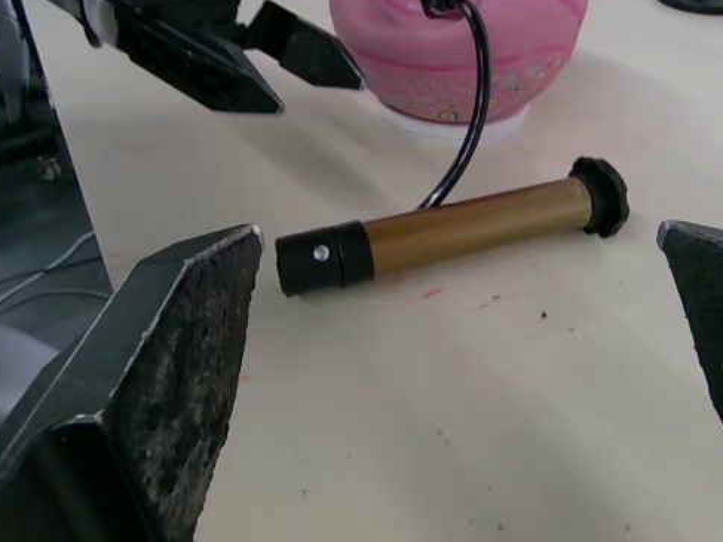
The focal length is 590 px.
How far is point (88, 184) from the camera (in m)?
0.362
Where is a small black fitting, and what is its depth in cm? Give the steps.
Location: (599, 175)
Opposite edges: (591, 158), (612, 235)
Size in pixels = √((612 − 591)² + (235 − 158)²) = 80 px
Real size ≈ 4.2 cm
Depth = focal length × real size / size in pixels = 590 × 4.2 / 80 = 31.0 cm
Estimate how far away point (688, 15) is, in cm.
61.7
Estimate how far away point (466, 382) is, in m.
0.244
